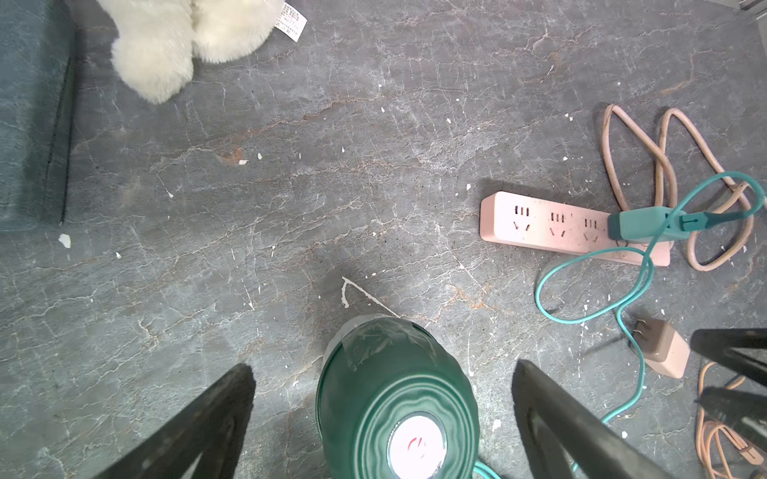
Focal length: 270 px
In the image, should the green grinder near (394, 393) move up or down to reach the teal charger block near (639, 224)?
up
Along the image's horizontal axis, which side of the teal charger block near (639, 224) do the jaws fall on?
left
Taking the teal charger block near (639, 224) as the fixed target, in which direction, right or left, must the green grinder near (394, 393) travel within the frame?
right
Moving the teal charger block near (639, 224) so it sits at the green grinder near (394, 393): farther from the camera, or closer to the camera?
closer
